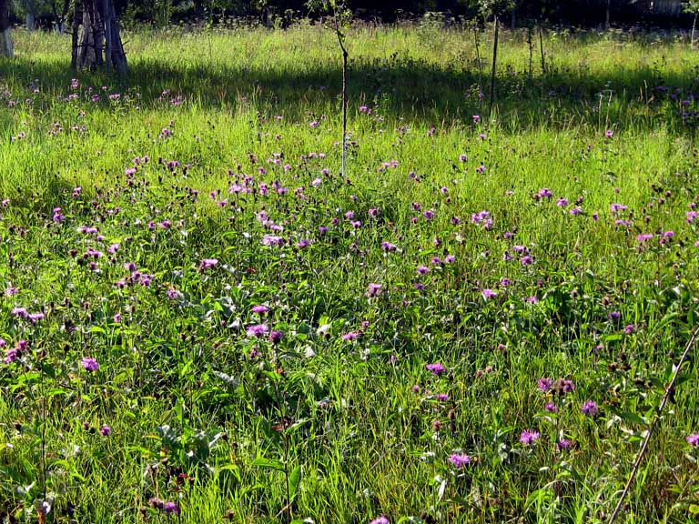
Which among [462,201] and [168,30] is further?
[168,30]

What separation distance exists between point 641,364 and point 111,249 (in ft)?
8.98

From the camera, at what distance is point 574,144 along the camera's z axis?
7271 mm

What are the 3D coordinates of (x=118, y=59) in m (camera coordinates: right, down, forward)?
(-4.01, -3.51, 12.43)

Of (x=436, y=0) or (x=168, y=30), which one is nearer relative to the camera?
(x=168, y=30)

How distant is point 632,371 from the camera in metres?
3.18

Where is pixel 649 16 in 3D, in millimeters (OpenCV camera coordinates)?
(17294, -14209, 44788)

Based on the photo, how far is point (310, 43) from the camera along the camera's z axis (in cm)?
1549

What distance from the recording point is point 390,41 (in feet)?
54.4

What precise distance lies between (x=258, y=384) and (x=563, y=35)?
56.1ft

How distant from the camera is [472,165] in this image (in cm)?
651

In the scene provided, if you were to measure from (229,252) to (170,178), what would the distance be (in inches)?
74.9

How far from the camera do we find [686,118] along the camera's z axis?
8.41 meters

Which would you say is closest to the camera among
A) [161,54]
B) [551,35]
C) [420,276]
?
[420,276]

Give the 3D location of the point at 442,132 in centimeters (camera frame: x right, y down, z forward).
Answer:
(95, -133, 769)

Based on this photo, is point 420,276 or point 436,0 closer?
point 420,276

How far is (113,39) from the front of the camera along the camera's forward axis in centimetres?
1237

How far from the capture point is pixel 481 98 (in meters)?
9.39

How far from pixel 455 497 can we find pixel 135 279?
1980 millimetres

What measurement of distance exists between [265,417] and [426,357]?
0.90m

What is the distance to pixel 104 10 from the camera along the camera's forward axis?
40.9 feet

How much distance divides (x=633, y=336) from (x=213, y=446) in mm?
2089

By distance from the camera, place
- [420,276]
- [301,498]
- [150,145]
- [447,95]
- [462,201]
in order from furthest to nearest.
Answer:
[447,95] > [150,145] > [462,201] > [420,276] > [301,498]
